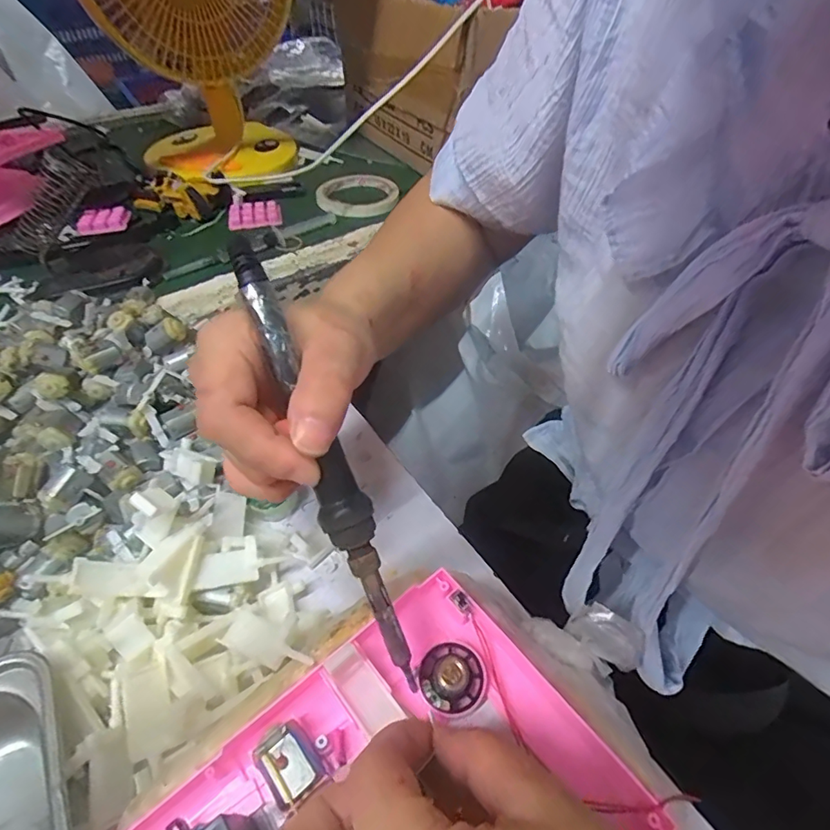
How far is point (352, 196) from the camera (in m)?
0.606
